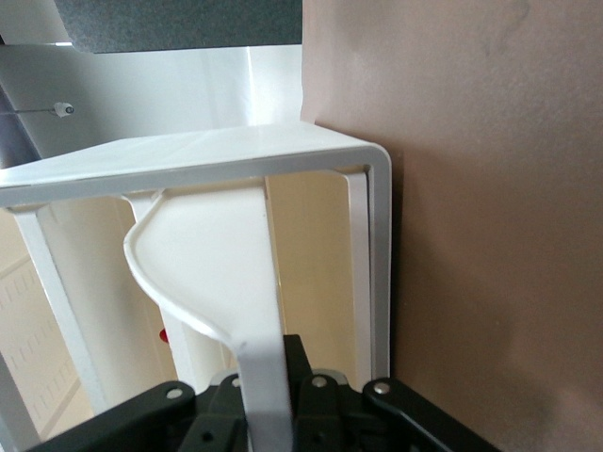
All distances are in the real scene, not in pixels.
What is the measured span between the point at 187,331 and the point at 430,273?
0.549ft

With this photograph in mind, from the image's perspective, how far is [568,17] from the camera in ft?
0.325

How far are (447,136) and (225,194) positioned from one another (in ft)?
0.401

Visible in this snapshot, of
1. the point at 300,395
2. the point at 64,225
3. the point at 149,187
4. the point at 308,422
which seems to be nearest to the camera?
the point at 308,422

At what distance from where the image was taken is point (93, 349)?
249mm

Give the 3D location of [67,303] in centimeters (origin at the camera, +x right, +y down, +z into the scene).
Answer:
(-15.0, 4.7, 22.9)

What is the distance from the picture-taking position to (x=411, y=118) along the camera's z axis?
0.676 ft

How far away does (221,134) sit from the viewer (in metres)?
0.403

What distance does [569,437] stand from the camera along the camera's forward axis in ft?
0.365

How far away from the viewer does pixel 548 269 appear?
4.46 inches

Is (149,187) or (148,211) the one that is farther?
(149,187)

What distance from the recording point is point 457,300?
0.172 m

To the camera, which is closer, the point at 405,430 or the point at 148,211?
the point at 405,430

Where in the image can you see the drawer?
(320, 254)

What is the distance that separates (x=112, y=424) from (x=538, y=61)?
0.530 ft

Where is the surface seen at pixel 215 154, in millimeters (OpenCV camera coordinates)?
(-56, -48, 231)

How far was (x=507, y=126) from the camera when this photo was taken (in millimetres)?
127

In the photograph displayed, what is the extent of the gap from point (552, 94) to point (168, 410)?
147 mm
